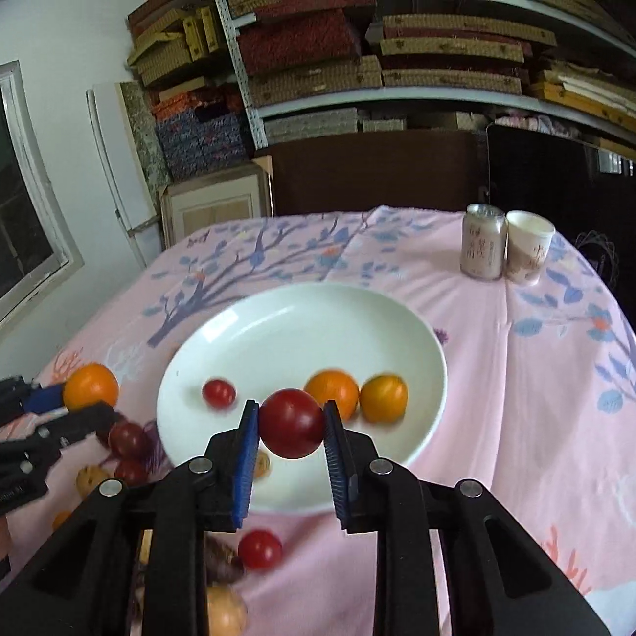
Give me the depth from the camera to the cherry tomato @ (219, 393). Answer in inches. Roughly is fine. 10in.
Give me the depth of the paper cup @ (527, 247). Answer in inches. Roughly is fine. 11in.
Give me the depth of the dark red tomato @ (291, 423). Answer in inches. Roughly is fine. 4in.
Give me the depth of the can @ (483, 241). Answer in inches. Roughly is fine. 12in.
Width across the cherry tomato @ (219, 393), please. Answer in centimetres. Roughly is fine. 3cm.
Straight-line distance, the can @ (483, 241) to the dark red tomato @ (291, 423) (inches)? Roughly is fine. 14in.
